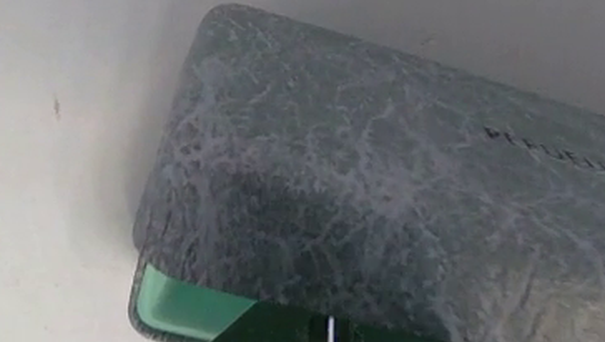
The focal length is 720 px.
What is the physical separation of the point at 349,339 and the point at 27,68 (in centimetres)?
10.2

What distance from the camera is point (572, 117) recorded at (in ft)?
0.476

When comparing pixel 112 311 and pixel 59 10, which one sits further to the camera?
pixel 112 311

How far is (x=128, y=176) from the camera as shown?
0.556 feet

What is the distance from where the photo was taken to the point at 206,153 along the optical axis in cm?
9.2

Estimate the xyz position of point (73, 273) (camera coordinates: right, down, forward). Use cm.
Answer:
(-5.7, 2.6, 18.3)

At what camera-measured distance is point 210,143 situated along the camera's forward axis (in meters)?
0.093

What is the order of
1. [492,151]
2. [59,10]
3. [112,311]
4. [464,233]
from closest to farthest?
[464,233] < [492,151] < [59,10] < [112,311]

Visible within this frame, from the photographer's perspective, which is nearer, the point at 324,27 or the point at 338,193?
the point at 338,193

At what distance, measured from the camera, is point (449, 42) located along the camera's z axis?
0.153 m

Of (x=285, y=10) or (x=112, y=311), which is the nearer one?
(x=285, y=10)

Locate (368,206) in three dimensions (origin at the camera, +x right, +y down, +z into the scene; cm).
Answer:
(0.8, 0.4, 9.0)

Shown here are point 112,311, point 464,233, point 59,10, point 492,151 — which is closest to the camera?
point 464,233

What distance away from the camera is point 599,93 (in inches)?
6.32

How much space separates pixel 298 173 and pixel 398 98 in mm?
36

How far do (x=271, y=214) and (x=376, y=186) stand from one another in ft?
0.046

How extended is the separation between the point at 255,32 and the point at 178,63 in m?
0.030

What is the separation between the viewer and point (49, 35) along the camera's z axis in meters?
0.152

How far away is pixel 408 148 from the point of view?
104 millimetres

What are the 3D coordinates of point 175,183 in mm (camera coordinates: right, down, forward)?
(-16, 2, 92)

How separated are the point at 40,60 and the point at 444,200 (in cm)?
10.0

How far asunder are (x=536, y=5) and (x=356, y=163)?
0.077m

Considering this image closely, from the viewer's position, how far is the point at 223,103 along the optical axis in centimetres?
10.1
